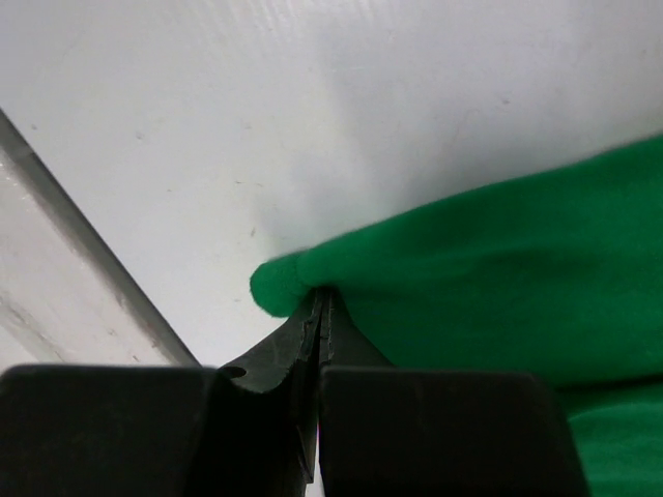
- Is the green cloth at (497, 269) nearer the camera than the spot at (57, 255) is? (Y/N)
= Y
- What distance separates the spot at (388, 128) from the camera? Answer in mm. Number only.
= 110
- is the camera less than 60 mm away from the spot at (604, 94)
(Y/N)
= N
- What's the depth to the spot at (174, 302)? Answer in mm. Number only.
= 185
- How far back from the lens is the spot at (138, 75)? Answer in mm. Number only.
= 123
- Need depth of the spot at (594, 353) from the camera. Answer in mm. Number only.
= 125
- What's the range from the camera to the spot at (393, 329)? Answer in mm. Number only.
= 145
